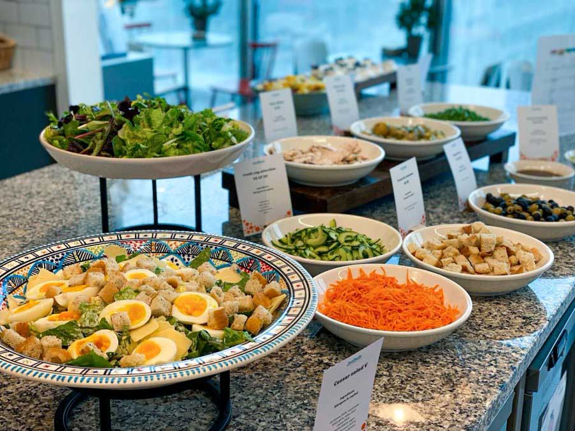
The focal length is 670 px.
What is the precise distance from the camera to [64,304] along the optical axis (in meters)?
0.94

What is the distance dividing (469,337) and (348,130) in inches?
49.6

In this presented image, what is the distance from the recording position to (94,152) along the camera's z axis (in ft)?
4.25

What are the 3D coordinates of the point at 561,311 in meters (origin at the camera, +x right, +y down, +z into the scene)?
(0.55, 0.19, 1.33)

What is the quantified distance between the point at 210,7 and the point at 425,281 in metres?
5.73

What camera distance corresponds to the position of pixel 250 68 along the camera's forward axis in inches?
276

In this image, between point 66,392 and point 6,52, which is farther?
point 6,52

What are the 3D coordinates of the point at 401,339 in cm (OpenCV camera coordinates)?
(18, 20, 106)

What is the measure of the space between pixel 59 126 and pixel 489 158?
4.86ft

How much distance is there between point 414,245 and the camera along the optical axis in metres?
1.39

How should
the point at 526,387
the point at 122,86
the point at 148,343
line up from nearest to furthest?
the point at 148,343 → the point at 526,387 → the point at 122,86

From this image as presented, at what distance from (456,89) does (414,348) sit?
8.67 feet

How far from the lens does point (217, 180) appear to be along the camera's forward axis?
2025 millimetres

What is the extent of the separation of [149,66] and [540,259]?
334 cm

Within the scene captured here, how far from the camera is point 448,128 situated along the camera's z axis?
2.12 meters

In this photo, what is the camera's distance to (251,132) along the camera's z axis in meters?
1.49

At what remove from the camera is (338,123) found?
7.73ft

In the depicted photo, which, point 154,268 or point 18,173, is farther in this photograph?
point 18,173

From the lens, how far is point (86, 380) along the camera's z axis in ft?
2.38

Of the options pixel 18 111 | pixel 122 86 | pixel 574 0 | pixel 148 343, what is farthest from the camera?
pixel 574 0

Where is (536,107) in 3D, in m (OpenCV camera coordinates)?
(0.83, -0.36, 2.21)

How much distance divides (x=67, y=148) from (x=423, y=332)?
0.77 metres

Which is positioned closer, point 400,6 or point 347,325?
point 347,325
